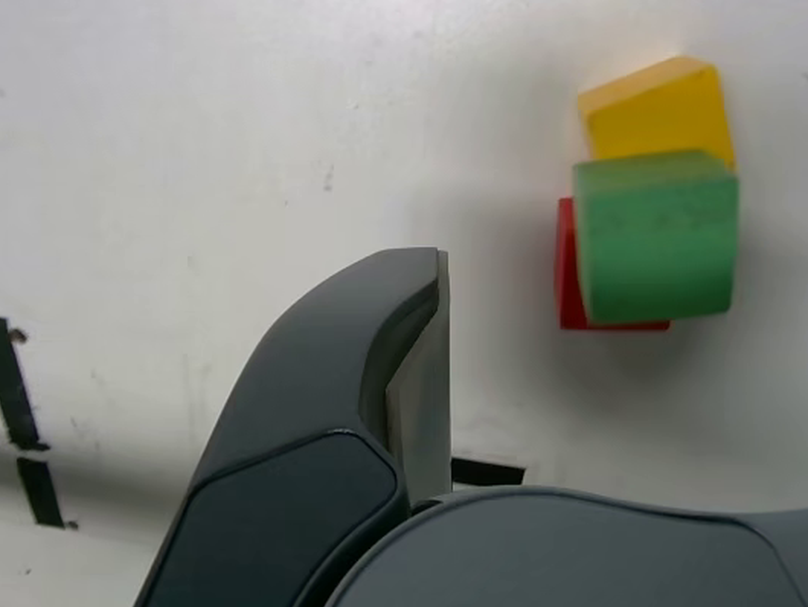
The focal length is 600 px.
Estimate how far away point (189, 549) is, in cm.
6.6
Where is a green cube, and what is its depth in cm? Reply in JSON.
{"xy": [657, 234], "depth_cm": 16.1}
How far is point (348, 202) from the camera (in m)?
0.250
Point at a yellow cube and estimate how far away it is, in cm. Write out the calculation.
Location: (660, 110)
Edge pixels: (577, 102), (725, 114)
Size in the image = sqrt((725 - 577)**2 + (114 - 102)**2) = 148 px
Physical size ~ 4.7 cm
Distance = focal length * physical size / size in the image = 600 * 4.7 / 148 = 19.1 cm
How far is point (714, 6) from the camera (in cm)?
19.9
